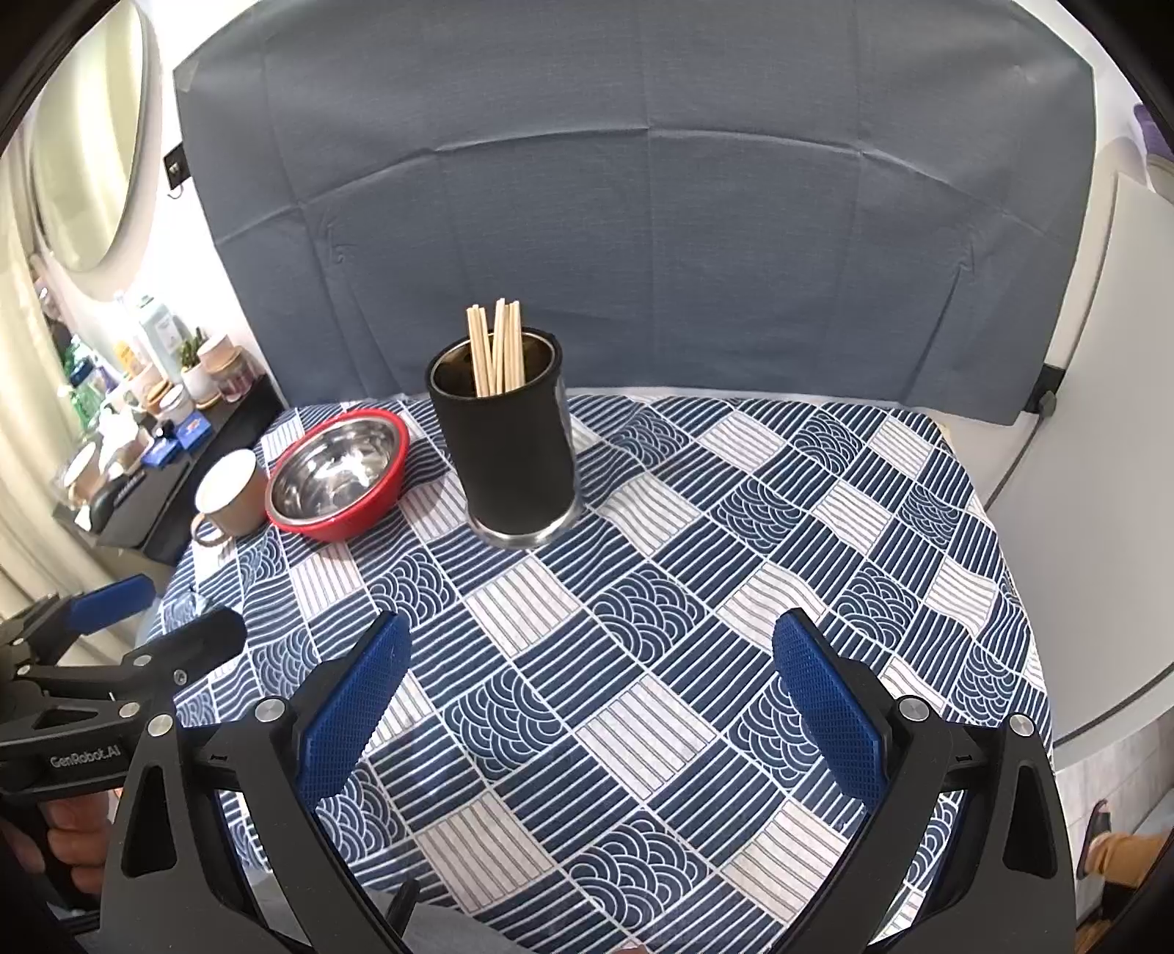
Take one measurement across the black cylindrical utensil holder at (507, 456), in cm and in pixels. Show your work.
True size ≈ 10.3 cm
Edges: (446, 449), (571, 431)
Size in pixels = √((571 − 446)² + (449 − 431)²) = 126 px
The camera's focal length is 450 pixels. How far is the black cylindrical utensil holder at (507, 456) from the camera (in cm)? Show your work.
Distance = focal length × true size ÷ size in pixels = 450 × 10.3 ÷ 126 = 36.8 cm
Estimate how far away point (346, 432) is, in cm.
47.6
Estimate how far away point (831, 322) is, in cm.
43.3
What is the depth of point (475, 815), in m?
0.249
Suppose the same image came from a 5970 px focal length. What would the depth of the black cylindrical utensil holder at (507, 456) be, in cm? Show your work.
Distance = focal length × true size ÷ size in pixels = 5970 × 10.3 ÷ 126 = 488.0 cm
